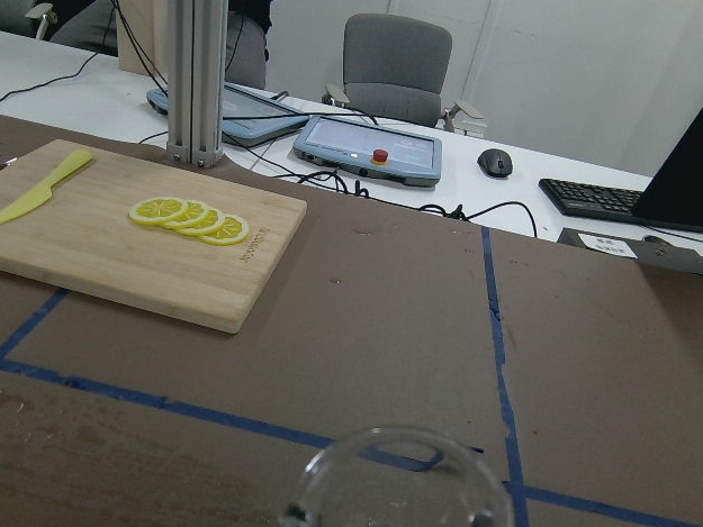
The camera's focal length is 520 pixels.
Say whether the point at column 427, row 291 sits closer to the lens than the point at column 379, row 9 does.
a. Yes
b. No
a. Yes

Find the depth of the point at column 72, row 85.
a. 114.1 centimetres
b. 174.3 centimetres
a. 114.1 centimetres

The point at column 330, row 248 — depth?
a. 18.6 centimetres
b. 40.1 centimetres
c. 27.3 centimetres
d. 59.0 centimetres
d. 59.0 centimetres

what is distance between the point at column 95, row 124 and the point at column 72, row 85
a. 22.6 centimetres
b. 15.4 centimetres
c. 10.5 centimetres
a. 22.6 centimetres

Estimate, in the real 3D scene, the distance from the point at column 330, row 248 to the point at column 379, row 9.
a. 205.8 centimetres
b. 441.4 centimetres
a. 205.8 centimetres

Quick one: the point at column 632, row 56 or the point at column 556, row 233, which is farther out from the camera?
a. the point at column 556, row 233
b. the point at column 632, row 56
b. the point at column 632, row 56

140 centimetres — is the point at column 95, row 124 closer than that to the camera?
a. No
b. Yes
b. Yes

